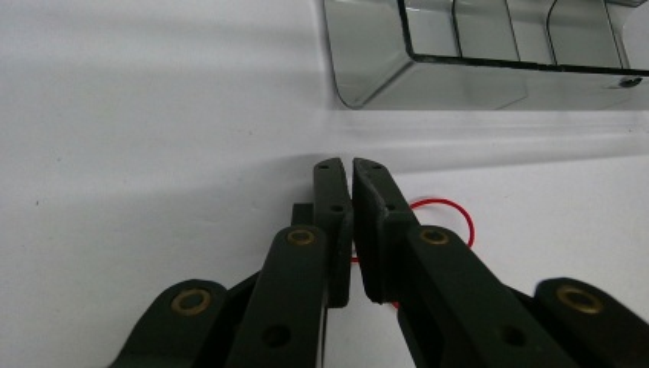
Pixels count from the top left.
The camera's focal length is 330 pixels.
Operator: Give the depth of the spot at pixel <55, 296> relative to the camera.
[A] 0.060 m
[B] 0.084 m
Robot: B
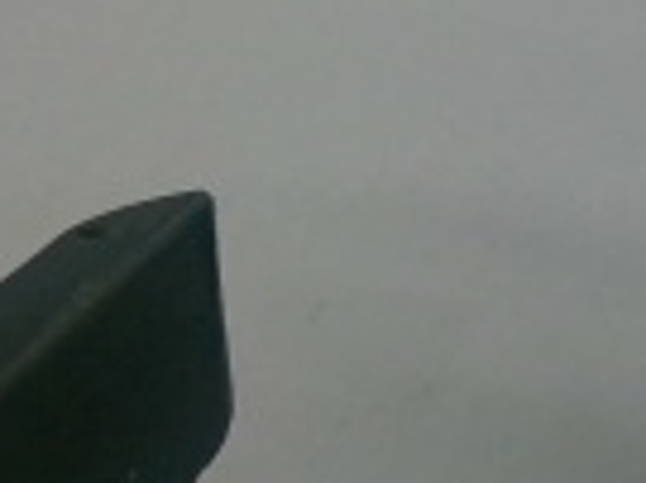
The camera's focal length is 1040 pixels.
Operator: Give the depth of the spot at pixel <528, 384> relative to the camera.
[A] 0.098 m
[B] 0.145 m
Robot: B
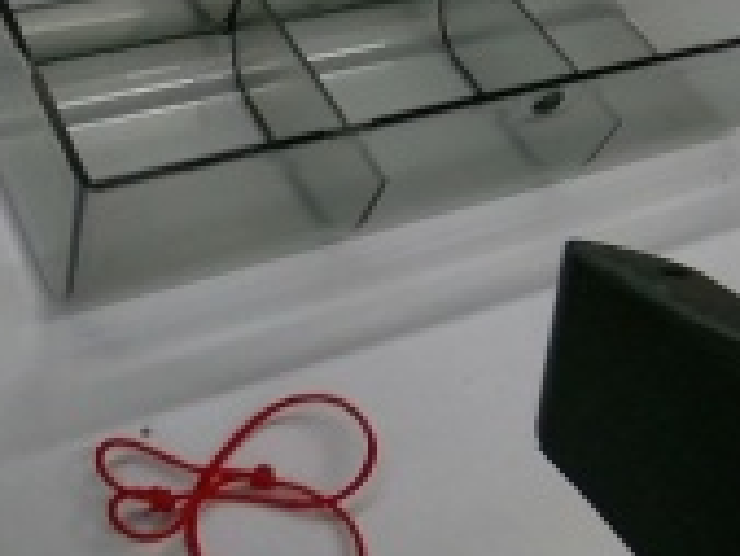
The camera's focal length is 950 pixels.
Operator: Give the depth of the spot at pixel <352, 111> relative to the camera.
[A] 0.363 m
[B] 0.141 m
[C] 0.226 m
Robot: C
